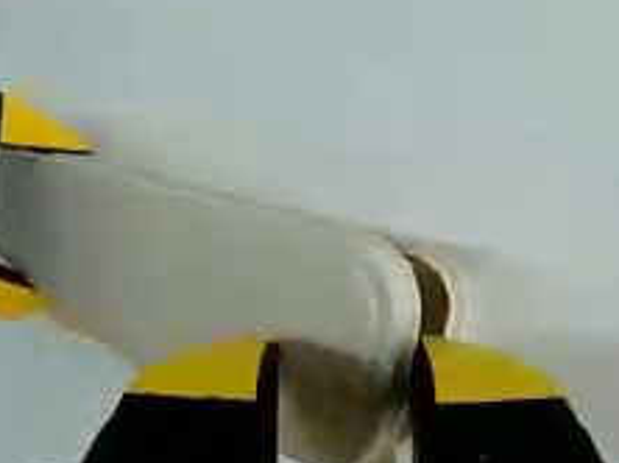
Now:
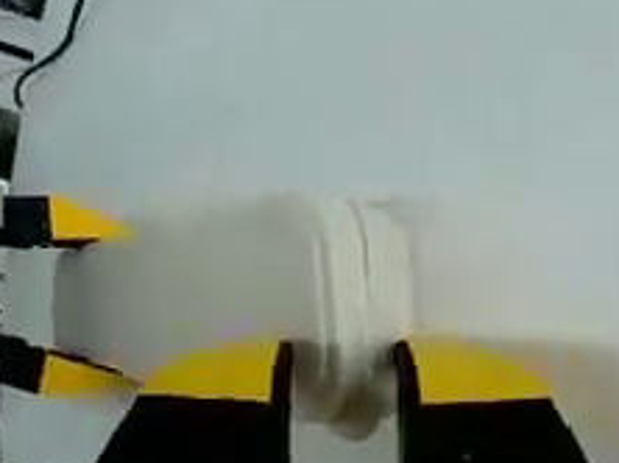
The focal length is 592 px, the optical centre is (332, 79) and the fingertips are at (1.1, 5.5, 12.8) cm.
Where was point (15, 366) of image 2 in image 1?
out of view
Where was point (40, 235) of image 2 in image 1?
out of view
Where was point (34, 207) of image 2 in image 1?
out of view
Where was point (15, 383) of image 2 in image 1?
out of view
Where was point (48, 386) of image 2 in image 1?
out of view
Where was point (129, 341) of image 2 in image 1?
[79, 273]
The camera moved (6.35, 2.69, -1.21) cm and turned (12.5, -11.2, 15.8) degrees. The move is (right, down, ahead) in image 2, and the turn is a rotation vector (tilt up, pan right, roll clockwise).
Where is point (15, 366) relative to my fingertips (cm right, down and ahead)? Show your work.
Match in image 1: out of view, so can't triangulate
Estimated depth ≈ 20.9 cm
Right of the camera ≈ -13.9 cm
Down from the camera ≈ 12.6 cm
From the fingertips = (right, down, depth) − fingertips = (-13.9, 12.6, 20.9) − (1.1, 5.5, 12.8) = (-15.0, 7.1, 8.1) cm
Would closing now pinch that exact spot? no
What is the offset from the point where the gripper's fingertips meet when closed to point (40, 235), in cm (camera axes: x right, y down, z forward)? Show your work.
Match in image 1: out of view, so can't triangulate
Estimated depth ≈ 24.2 cm
Right of the camera ≈ -13.5 cm
Down from the camera ≈ 7.2 cm
From the fingertips = (right, down, depth) − fingertips = (-13.5, 7.2, 24.2) − (1.1, 5.5, 12.8) = (-14.6, 1.7, 11.4) cm
Would closing now pinch that exact spot? no
